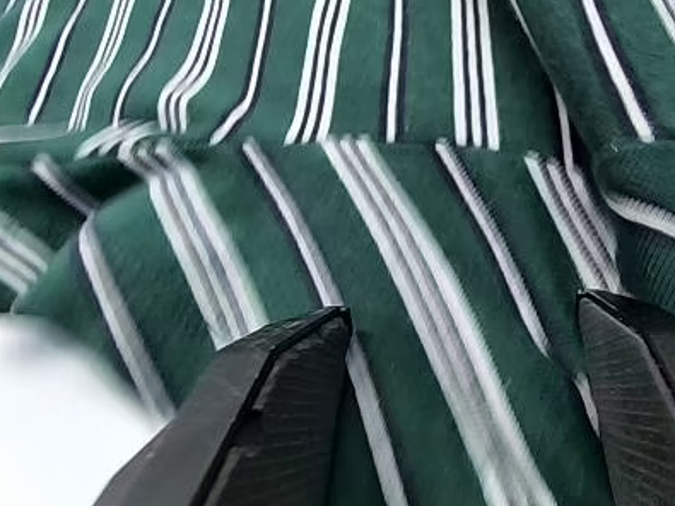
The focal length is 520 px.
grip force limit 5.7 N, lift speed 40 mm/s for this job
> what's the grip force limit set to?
The grip force limit is 5.7 N.
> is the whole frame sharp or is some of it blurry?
Some of it is blurry, mainly toward the left side.
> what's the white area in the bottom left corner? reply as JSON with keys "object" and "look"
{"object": "unclear, possibly the surface underneath", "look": "plain bright white, no visible detail"}
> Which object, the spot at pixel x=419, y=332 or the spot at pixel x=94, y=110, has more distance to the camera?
The spot at pixel x=94, y=110 is farther.
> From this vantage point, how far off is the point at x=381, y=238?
I'd estimate 11.3cm.
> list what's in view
Striped green fabric, two black gripper fingers and a plain white area.
